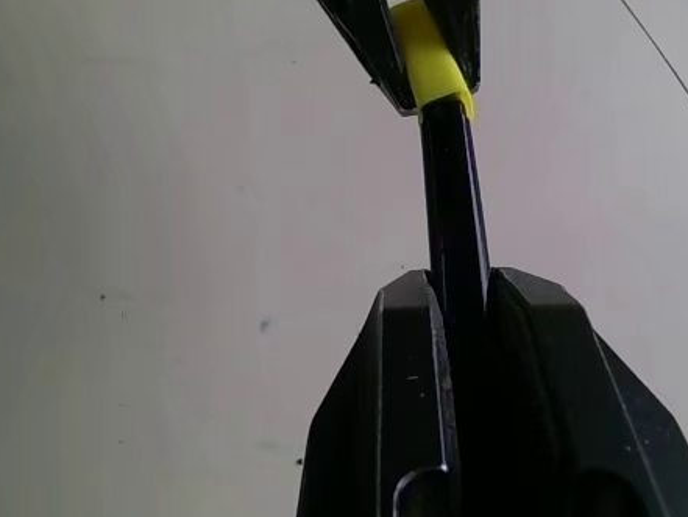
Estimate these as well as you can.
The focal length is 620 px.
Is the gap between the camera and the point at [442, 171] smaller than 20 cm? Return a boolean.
true
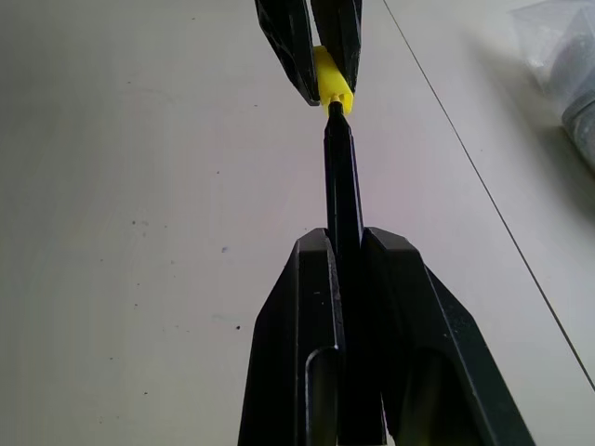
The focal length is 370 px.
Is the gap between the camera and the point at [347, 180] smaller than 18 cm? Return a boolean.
true
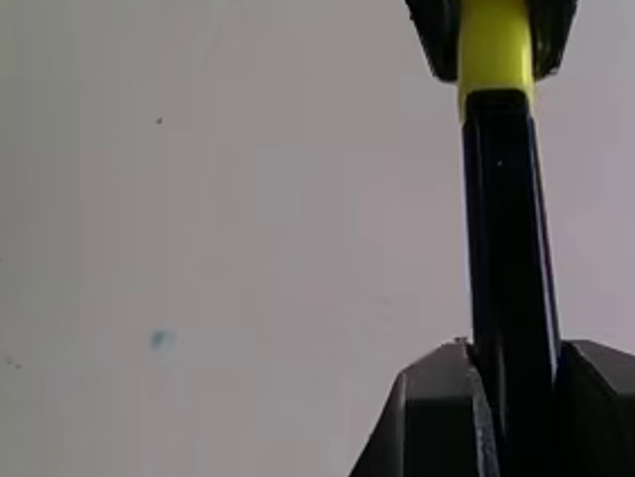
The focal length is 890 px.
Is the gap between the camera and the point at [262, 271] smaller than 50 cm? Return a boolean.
true
